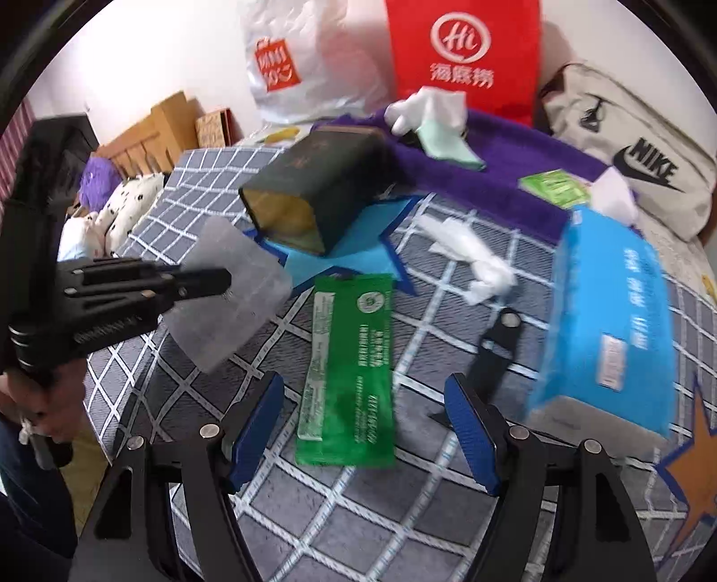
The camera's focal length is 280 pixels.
Q1. Please tell me the depth of the point at 571,355 as seen from the camera. I need it in inches.
A1. 3.8 inches

Q2. Depth reading at the checked cover at 403,511 (inches)? Don't guess: give 'absent' if it isn't shown.
A2. 4.5 inches

Q3. If you measured from the camera, would the point at 158,256 or the green packet at 350,372 be closer? Don't guess: give 'absent' if it isn't shown.
A3. the green packet at 350,372

Q4. Is the point at 586,280 less than 8.5 inches out from the lens? Answer yes or no.
A4. yes

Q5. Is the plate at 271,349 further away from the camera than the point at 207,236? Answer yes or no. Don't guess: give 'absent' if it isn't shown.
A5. absent

